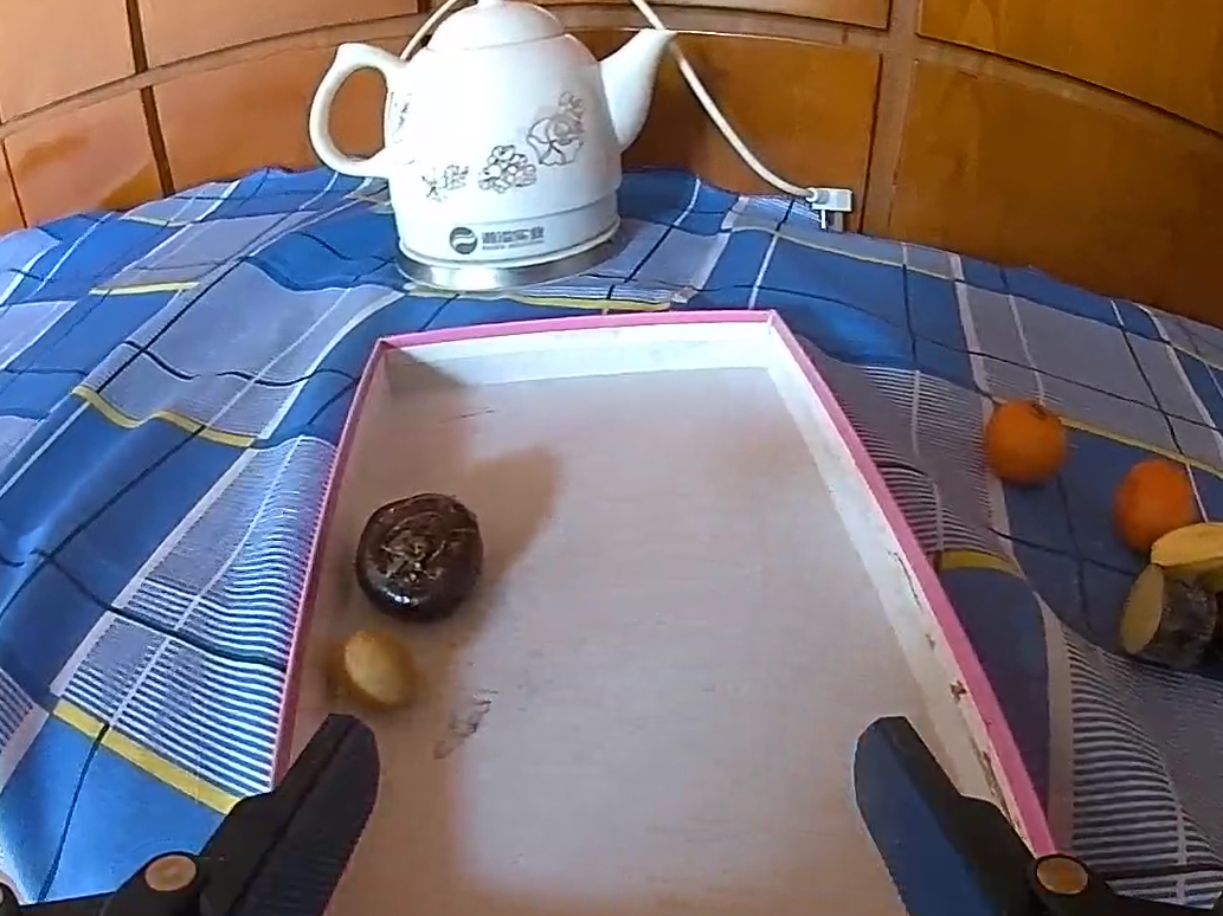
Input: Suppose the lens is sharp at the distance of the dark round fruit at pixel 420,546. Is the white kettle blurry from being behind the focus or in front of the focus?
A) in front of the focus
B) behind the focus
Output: B
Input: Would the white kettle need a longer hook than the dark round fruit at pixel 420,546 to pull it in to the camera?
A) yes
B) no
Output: A
